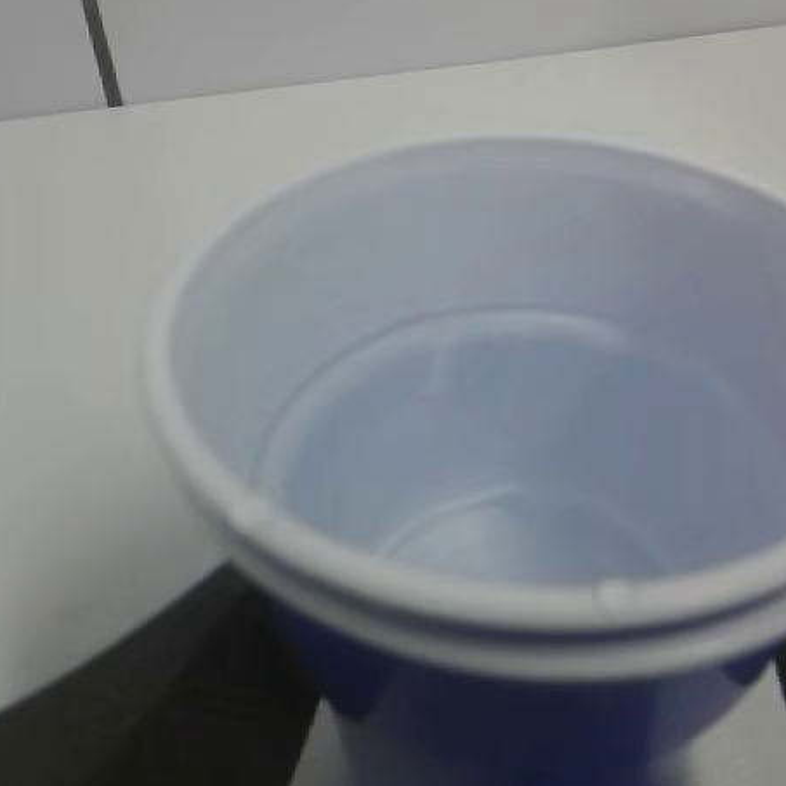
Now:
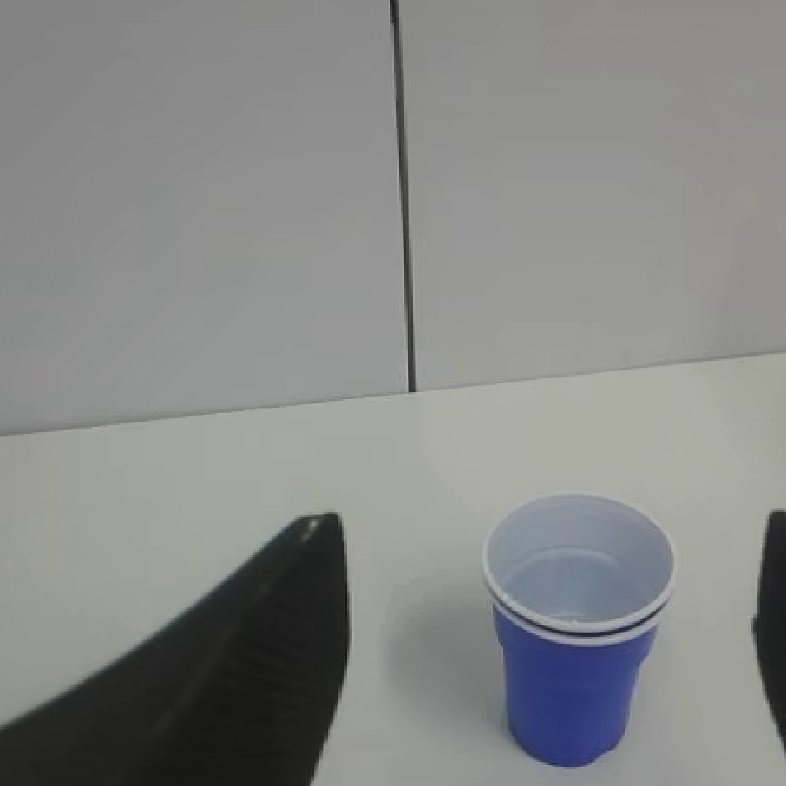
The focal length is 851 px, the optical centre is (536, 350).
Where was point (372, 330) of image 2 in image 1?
out of view
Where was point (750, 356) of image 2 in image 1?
[697, 34]
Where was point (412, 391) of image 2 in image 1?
[113, 105]
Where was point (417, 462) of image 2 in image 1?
[120, 216]
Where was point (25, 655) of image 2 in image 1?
out of view
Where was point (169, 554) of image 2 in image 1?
out of view
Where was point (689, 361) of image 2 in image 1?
[607, 44]
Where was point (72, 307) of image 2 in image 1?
out of view
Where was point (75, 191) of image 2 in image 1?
out of view
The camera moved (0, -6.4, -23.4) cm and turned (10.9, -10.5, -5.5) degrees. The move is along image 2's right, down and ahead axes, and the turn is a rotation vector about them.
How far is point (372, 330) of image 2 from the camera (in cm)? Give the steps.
In image 1: out of view, so can't triangulate
Estimated depth ~ 53.7 cm
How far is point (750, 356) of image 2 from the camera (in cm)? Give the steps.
In image 1: (697, 34)
Lens distortion: small
Corrected for the turn = (697, 34) rotated by (-10.9, 10.5, 5.5) degrees = (877, 220)
Parallax in y = 220 - 356 = -136 px
Pixels from centre = 220 - 350 = -130 px
Depth = (focal length * move down - pixels from centre * move ahead) / parallax = (851 * (-6.4) - (-130) * (-23.4)) / (-136) = (-5446.4 - 3042) / (-136) = -8488.4 / (-136) = 62.4 cm
